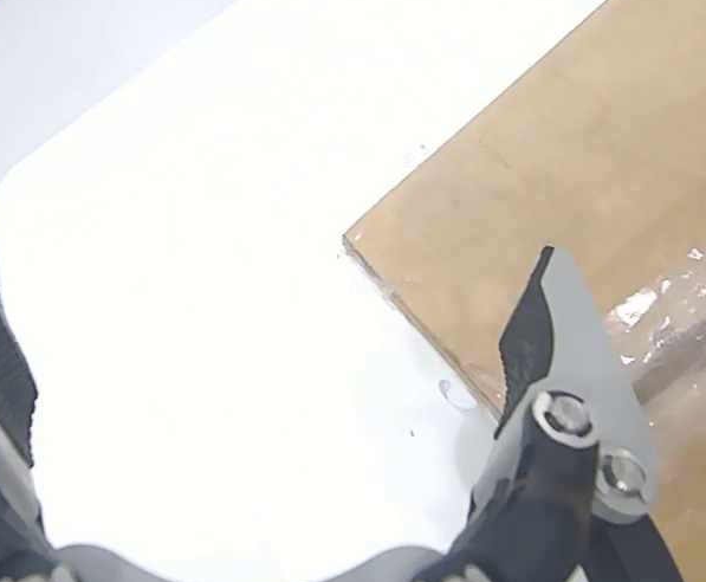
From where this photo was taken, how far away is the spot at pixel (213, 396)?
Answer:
It's roughly 43.2 centimeters from the lens.
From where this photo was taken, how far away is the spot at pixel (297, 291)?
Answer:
It's roughly 43.9 centimeters from the lens.
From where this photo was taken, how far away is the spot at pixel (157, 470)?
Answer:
It's roughly 42.7 centimeters from the lens.
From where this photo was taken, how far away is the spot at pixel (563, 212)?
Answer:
It's roughly 23.5 centimeters from the lens.
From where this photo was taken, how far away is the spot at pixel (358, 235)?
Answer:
It's roughly 25.6 centimeters from the lens.
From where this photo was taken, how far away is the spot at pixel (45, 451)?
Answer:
It's roughly 45.9 centimeters from the lens.
